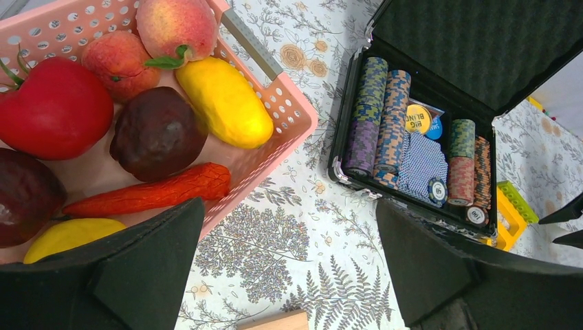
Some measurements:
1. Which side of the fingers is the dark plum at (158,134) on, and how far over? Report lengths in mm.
left: 110
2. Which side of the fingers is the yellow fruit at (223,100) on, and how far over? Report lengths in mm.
left: 67
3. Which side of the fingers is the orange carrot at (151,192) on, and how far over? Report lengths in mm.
left: 128
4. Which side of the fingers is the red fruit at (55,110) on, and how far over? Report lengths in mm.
left: 172
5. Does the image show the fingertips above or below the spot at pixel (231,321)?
above
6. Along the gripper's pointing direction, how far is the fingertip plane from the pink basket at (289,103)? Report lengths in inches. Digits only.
6.6
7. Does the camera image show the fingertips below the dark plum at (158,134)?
yep
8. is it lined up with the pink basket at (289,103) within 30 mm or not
nope
